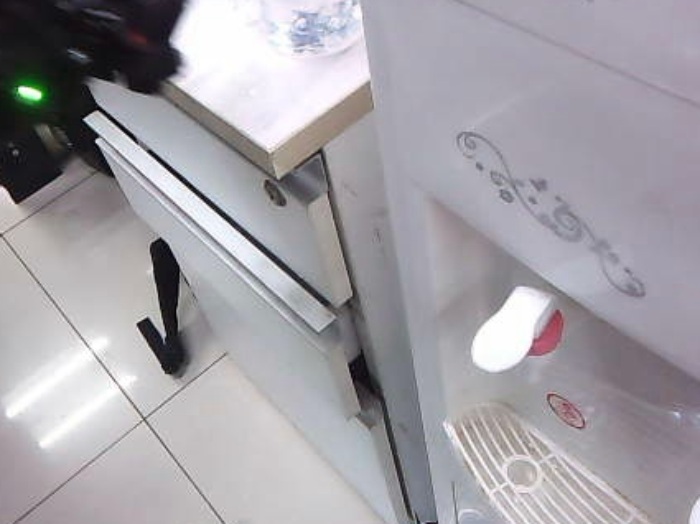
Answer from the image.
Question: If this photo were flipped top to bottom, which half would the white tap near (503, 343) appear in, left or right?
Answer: Right

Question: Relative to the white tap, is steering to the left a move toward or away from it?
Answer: Away from

